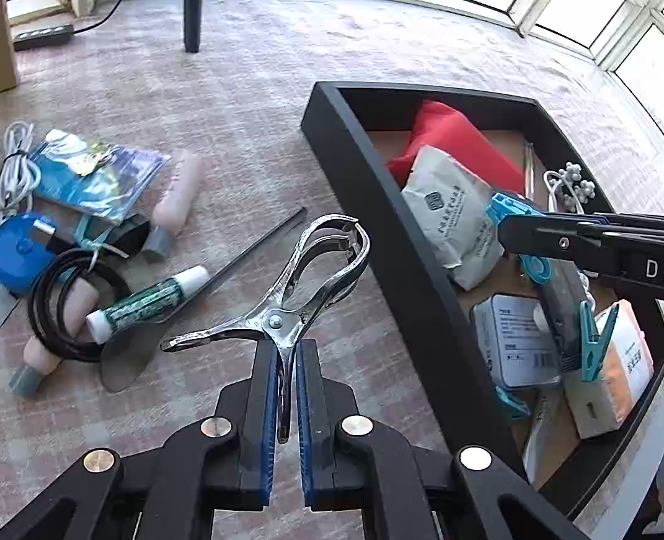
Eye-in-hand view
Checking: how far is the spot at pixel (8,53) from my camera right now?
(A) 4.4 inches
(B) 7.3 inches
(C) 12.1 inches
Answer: B
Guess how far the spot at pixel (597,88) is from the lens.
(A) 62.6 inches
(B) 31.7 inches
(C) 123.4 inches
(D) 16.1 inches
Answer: B
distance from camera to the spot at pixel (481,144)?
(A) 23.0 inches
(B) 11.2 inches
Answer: B
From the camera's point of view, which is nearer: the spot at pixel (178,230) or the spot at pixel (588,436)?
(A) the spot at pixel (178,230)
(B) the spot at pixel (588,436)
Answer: A
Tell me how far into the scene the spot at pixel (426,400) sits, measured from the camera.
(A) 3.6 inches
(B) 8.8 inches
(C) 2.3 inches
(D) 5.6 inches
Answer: B
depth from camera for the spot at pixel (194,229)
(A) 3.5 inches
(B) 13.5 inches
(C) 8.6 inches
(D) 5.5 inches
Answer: C
